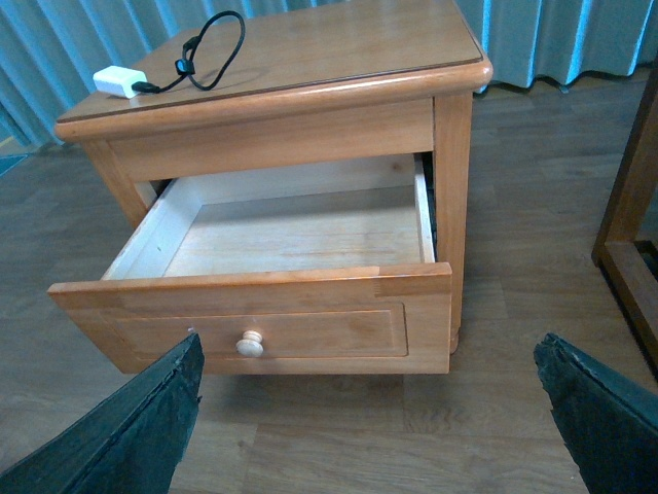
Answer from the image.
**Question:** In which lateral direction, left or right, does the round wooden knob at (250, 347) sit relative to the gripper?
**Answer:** left

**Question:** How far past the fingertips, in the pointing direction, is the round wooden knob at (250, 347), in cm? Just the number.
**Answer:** 20.7

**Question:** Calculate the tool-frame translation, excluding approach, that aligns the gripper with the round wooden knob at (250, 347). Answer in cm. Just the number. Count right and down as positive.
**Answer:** [-8.2, 19.6]

